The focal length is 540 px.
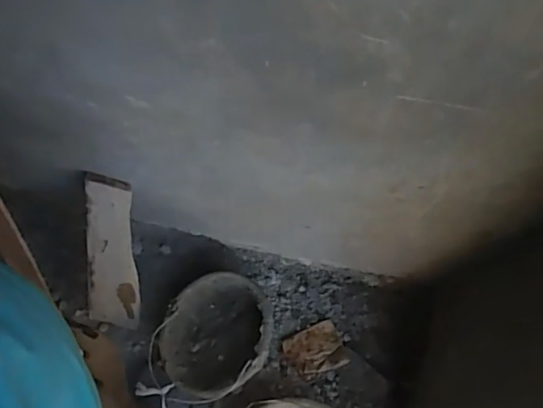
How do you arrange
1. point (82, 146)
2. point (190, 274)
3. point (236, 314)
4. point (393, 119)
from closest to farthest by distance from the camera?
point (393, 119) < point (82, 146) < point (236, 314) < point (190, 274)

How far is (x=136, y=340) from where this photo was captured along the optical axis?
1.30 m

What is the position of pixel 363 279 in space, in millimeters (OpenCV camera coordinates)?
(221, 180, 1288)

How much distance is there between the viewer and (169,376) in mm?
1186

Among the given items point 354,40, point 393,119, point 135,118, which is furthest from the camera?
point 135,118

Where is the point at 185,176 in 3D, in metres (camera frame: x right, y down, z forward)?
(-0.121, -0.039, 0.782)

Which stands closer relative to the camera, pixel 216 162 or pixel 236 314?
pixel 216 162

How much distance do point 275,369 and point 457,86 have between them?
3.246 ft

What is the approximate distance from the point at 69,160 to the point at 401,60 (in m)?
0.62

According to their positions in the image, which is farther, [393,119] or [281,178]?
[281,178]

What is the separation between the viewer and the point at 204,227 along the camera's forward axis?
3.647 feet

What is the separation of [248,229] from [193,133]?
0.44 meters

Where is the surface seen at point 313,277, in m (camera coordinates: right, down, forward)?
(0.103, 0.179, 1.318)

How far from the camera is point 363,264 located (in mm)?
1087

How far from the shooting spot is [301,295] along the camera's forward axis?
1319 mm

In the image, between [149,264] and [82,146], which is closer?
[82,146]

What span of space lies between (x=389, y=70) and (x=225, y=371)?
94.6 centimetres

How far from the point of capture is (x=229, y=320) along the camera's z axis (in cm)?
119.5

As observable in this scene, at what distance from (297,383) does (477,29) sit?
3.439 feet

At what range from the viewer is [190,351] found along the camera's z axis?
119.6 centimetres

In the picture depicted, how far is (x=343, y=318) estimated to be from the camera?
50.57 inches

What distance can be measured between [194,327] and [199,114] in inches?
29.16

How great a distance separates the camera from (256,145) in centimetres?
58.4
